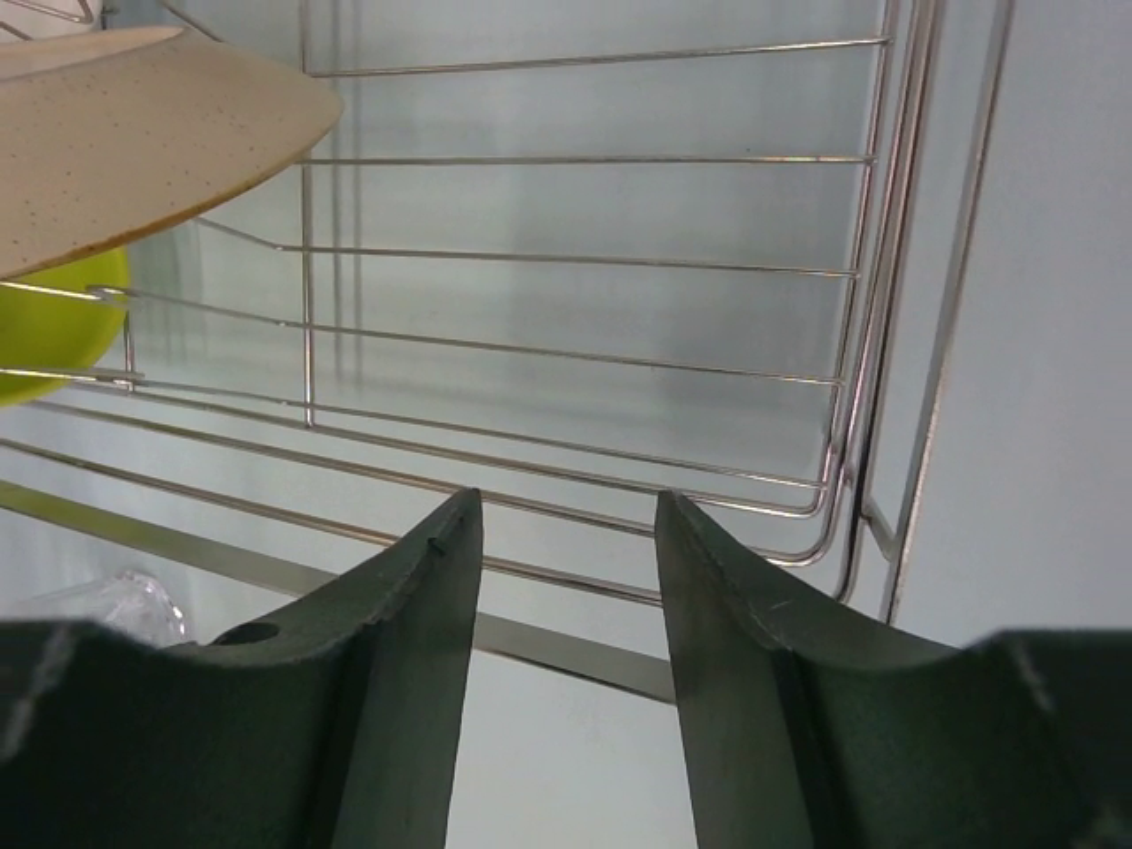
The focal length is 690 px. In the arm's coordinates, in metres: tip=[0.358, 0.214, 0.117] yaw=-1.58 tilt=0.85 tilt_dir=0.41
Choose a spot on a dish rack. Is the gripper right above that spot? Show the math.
Dish rack: pixel (568, 363)
Going straight down, the gripper lands at: (691, 441)
Gap right in the image ≈ -0.044 m
Gap up in the image ≈ 0.026 m
Image right, in the arm's axes = (cos(yaw), sin(yaw)) = (cos(-1.58), sin(-1.58)) = (-0.009, -1.000)
Image up, in the arm's axes = (-sin(yaw), cos(yaw)) = (1.000, -0.009)
Move = gap right * image right + gap up * image up = -0.044 * (-0.009, -1.000) + 0.026 * (1.000, -0.009) = (0.026, 0.044) m
Goal = tip + move = (0.358, 0.214) + (0.026, 0.044) = (0.384, 0.258) m
Distance to move = sqrt(0.026^2 + 0.044^2) = 0.051 m
Lined up (within 0.02 m)? 0.051 >= 0.02, so no
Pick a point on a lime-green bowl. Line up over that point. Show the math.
Lime-green bowl: pixel (48, 331)
Going straight down, the gripper lands at: (691, 441)
Gap right in the image ≈ -0.256 m
Gap up in the image ≈ 0.041 m
Image right, in the arm's axes = (cos(yaw), sin(yaw)) = (cos(-1.58), sin(-1.58)) = (-0.009, -1.000)
Image up, in the arm's axes = (-sin(yaw), cos(yaw)) = (1.000, -0.009)
Move = gap right * image right + gap up * image up = -0.256 * (-0.009, -1.000) + 0.041 * (1.000, -0.009) = (0.043, 0.256) m
Goal = tip + move = (0.358, 0.214) + (0.043, 0.256) = (0.401, 0.470) m
Distance to move = sqrt(0.043^2 + 0.256^2) = 0.260 m
Already lined up (within 0.02 m)? 0.260 >= 0.02, so no
